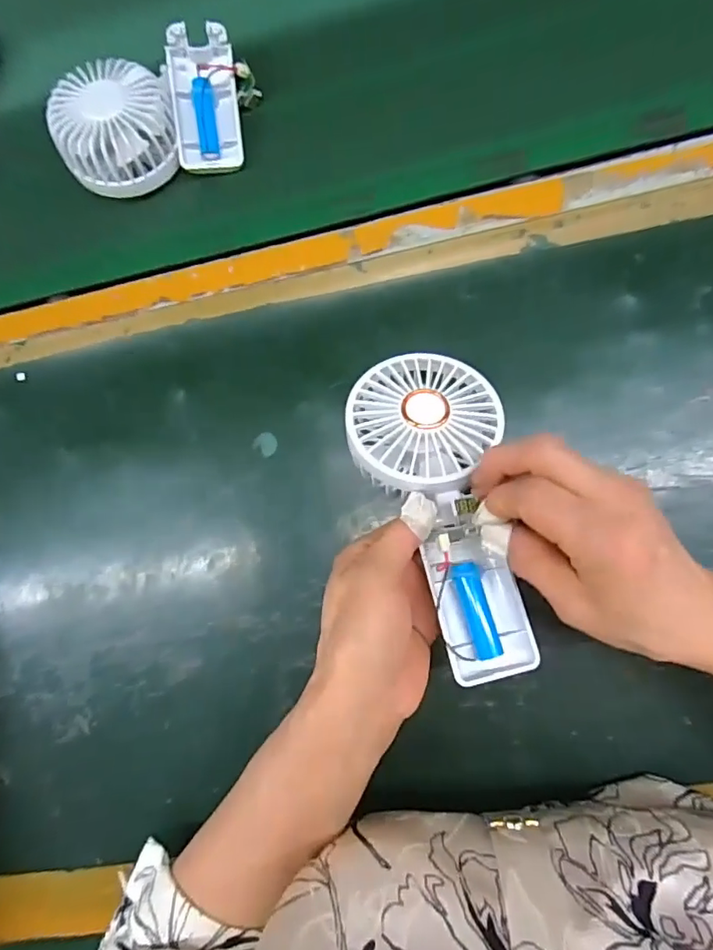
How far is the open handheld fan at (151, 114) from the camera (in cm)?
36.9
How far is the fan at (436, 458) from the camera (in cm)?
27.8
